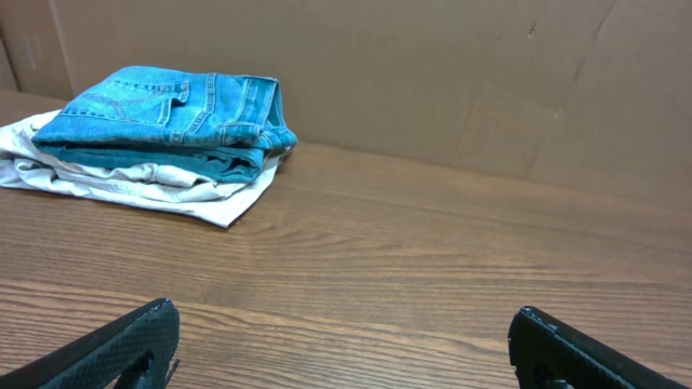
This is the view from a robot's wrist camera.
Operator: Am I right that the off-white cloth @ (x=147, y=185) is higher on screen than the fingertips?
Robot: Yes
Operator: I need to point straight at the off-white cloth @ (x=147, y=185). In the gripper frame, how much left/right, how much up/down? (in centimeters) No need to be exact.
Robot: 22cm to the left / 8cm down
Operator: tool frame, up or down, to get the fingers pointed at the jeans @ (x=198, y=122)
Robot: Down
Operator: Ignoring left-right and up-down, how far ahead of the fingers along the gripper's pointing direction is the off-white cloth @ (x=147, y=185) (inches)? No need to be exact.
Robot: 11in
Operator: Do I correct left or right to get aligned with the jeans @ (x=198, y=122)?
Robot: Left
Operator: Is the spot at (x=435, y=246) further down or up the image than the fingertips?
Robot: Up
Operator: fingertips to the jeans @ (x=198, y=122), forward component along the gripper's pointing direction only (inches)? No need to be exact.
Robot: 13in
